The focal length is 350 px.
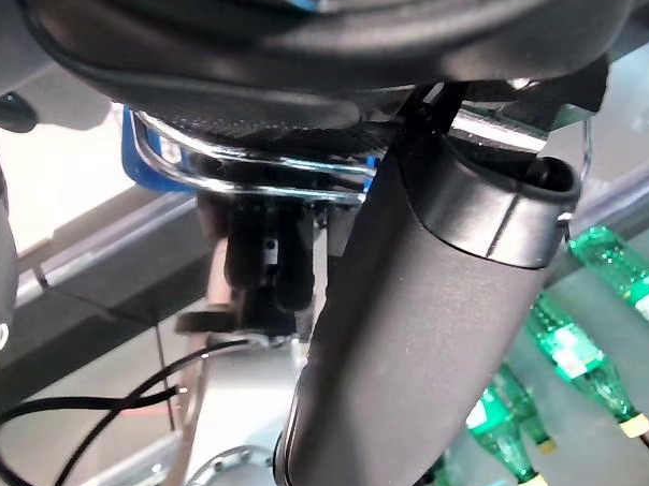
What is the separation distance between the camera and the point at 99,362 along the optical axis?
90.7cm

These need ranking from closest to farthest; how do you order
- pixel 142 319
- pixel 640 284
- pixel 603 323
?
pixel 640 284, pixel 603 323, pixel 142 319

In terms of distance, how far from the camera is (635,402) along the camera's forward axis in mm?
577

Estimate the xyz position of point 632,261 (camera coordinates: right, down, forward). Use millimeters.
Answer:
(429, 26, 469)

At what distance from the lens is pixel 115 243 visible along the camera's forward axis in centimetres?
69.7

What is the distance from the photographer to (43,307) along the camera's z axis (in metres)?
0.729

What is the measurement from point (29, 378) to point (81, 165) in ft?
1.982

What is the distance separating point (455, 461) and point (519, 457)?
23.0 centimetres

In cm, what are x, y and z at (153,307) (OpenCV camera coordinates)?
(-42.5, 16.1, 86.6)

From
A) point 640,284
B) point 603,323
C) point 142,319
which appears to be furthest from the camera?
point 142,319

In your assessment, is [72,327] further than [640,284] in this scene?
Yes

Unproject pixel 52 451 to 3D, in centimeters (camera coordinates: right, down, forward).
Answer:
(-63.8, 48.9, 82.0)

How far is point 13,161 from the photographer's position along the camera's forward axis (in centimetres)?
60.6

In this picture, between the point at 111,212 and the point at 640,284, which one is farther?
the point at 111,212

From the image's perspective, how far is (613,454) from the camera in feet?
1.832

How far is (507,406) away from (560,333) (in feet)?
0.402

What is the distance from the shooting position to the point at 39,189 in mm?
662

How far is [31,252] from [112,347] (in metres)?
0.313

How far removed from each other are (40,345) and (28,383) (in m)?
0.178

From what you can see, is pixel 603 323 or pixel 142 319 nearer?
pixel 603 323

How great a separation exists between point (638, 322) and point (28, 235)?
1211 mm

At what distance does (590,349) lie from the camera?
0.448 m

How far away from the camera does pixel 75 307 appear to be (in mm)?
766
